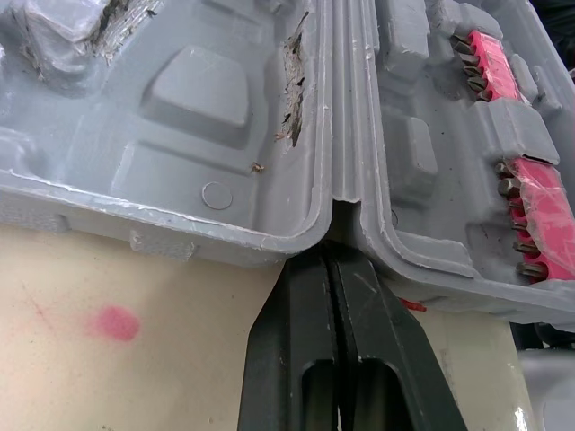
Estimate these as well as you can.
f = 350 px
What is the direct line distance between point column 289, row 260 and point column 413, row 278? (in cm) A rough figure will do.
3 centimeters or so.
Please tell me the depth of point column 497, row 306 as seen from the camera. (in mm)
The camera is 94 millimeters from point column 497, row 306.
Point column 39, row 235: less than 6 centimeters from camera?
no
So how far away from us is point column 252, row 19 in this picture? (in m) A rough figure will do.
0.13 meters from the camera.
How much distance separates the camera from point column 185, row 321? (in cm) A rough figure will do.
Looks like 9 centimeters.
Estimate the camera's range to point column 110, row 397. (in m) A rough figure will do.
0.08 meters or so.
